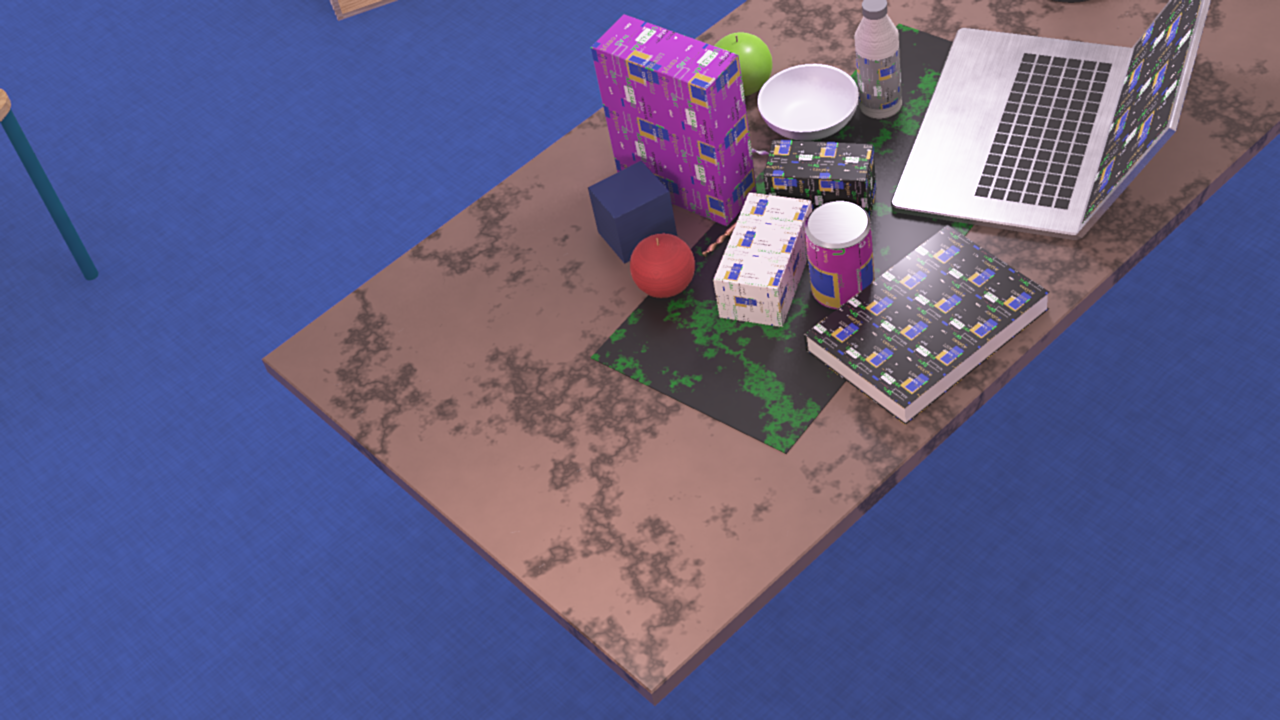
The camera is separated from the point at [747, 93] by 2.37 m.
Seen from the camera, the can near [839, 252] lies at a depth of 2.05 m.
The point at [989, 417] is more remote from the camera than the book near [926, 323] by 1.00 m.
Of the point at [643, 195] and the point at [29, 242], the one nearer the lens is the point at [643, 195].
The depth of the box near [677, 115] is 2.14 m.
